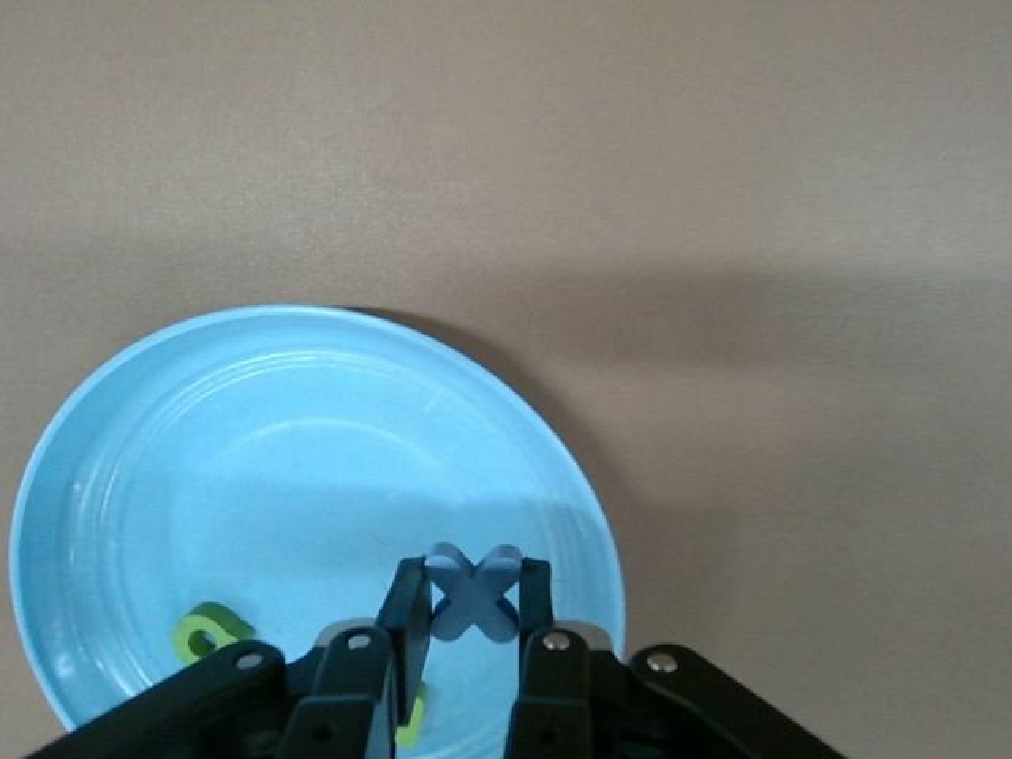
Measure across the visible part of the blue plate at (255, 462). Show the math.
True size ≈ 18.0 cm
Opposite edges: (13, 538), (572, 458)
Size in the image = √((572 − 13)² + (538 − 458)²) = 565 px
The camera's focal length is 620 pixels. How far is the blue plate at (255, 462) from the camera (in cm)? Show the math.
Depth = focal length × true size / size in the image = 620 × 18.0 / 565 = 19.8 cm
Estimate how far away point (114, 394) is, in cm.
19.1
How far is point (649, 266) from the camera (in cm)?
19.3
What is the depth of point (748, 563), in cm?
21.1
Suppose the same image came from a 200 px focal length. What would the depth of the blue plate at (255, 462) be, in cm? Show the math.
Depth = focal length × true size / size in the image = 200 × 18.0 / 565 = 6.4 cm
